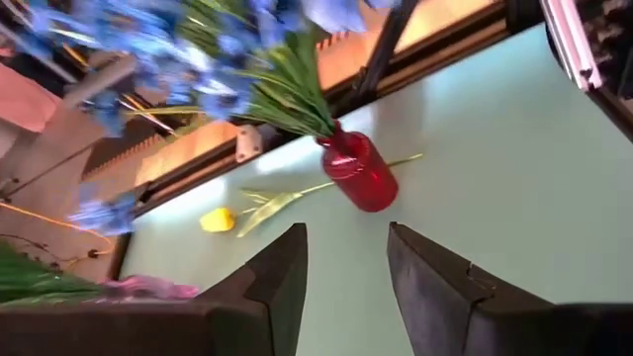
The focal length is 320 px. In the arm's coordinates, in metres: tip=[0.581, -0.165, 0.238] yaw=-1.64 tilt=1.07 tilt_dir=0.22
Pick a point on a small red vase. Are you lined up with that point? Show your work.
Small red vase: at (354, 166)
Spot straight below the gripper: (459, 348)
Error right in the picture ~ -0.046 m
Error up in the picture ~ 0.151 m
Picture right, in the arm's axes = (cos(yaw), sin(yaw)) = (cos(-1.64), sin(-1.64)) = (-0.069, -0.998)
Picture up, in the arm's axes = (-sin(yaw), cos(yaw)) = (0.998, -0.069)
Move = error right * picture right + error up * picture up = -0.046 * (-0.069, -0.998) + 0.151 * (0.998, -0.069) = (0.154, 0.035) m
Target = tip + move = (0.581, -0.165) + (0.154, 0.035) = (0.735, -0.130) m
Distance to move = sqrt(0.154**2 + 0.035**2) = 0.158 m
Lined up (within 0.02 m)? 0.158 >= 0.02, so no
